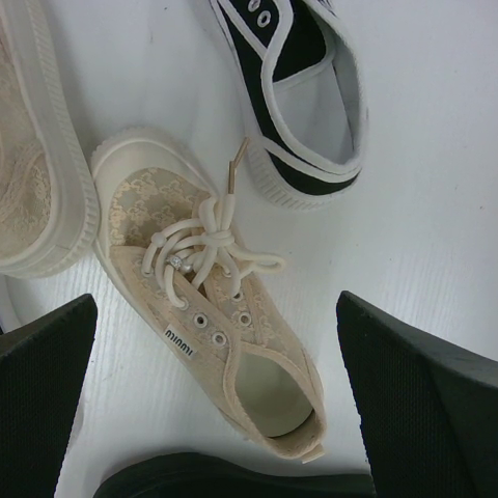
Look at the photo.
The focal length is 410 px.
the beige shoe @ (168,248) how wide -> 0.086m
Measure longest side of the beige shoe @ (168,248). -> 0.219m
